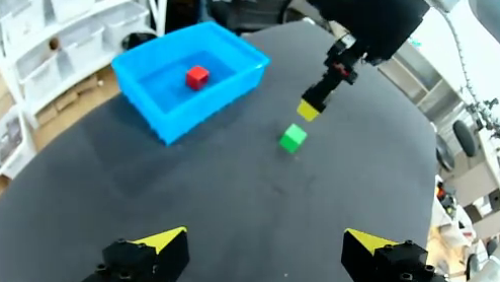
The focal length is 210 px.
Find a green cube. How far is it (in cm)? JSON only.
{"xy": [295, 135], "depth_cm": 34.3}
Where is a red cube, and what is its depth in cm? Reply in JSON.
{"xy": [198, 74], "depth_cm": 34.3}
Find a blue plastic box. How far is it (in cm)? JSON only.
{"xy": [151, 71], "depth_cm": 34.0}
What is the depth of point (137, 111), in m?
0.30
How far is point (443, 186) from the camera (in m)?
1.37
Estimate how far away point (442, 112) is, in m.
1.97
